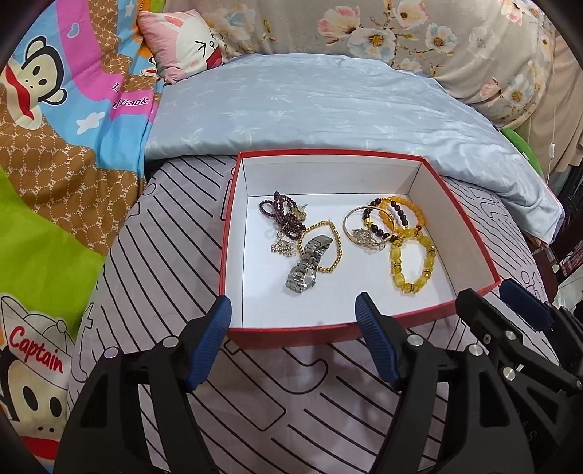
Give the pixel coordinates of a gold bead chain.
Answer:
(339, 249)

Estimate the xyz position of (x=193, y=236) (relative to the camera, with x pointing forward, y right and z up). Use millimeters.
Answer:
(231, -108, 1)

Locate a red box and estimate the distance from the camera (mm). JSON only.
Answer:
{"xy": [292, 334], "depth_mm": 123}

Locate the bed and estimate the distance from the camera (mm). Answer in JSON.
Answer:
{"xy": [146, 277], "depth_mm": 196}

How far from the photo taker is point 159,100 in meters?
0.427

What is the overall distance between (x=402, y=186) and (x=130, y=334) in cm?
36.5

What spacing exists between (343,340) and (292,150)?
19.2cm

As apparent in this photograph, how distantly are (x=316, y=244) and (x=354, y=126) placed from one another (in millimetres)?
242

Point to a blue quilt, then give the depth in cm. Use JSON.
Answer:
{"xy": [310, 106], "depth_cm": 38.3}

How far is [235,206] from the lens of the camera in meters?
0.195

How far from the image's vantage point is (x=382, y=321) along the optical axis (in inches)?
3.47

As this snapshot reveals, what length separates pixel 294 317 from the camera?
0.183 meters

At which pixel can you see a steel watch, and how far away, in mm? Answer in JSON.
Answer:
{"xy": [308, 266], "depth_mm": 207}

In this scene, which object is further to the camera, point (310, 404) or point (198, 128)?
point (198, 128)

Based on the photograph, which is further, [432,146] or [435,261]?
[432,146]

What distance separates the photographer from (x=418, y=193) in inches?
10.34

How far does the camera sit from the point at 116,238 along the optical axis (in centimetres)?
22.8

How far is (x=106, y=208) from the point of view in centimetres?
27.0

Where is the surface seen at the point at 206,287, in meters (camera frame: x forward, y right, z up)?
(0.197, -0.081, -0.047)

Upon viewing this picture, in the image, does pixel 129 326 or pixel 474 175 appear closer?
pixel 129 326

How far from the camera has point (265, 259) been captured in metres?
0.219

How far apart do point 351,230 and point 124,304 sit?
25.9 centimetres
